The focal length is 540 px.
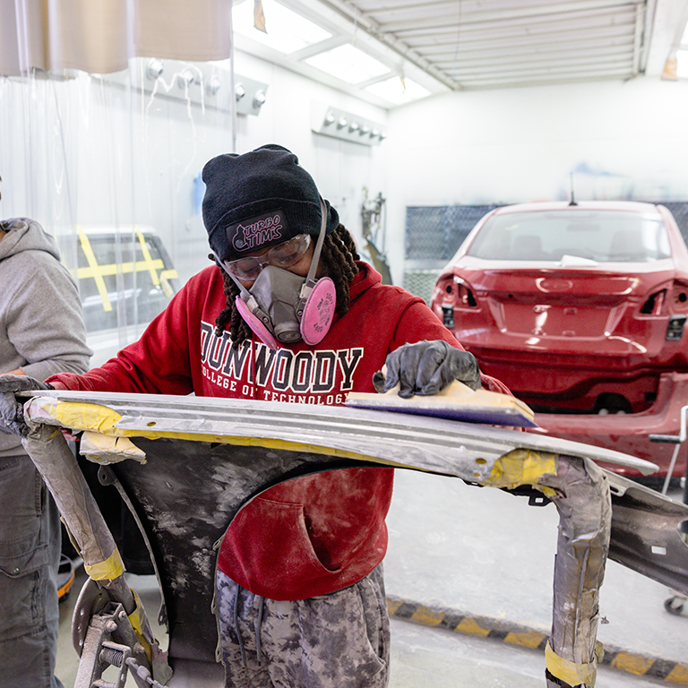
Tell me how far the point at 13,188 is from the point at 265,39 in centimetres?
306

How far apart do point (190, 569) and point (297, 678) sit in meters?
0.41

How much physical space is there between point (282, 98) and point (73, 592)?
189 inches

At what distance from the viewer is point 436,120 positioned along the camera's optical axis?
23.7 feet

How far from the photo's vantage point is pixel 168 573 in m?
1.00

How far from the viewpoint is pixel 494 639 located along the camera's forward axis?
213cm

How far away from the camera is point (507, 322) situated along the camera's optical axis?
10.3 feet

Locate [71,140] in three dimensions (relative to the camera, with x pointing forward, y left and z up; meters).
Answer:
(2.56, 1.28, 0.96)

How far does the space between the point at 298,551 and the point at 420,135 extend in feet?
23.6

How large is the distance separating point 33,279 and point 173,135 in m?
1.37

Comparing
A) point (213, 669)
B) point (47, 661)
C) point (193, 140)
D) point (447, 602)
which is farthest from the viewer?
point (193, 140)

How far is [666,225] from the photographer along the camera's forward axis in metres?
3.35

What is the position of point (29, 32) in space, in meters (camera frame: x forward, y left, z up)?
(2.35, 1.36, 1.34)

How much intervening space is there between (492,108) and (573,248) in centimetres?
397

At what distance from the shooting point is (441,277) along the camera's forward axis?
11.2 ft

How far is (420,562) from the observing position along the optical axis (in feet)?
8.32

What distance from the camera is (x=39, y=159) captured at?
101 inches

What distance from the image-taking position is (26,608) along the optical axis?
160 centimetres

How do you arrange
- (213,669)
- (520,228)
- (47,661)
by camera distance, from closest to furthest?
(213,669)
(47,661)
(520,228)

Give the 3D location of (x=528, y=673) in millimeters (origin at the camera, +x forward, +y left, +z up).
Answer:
(1956, -665, -1184)

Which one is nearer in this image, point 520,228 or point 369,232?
point 520,228

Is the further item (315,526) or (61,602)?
(61,602)

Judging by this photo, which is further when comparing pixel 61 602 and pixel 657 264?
pixel 657 264
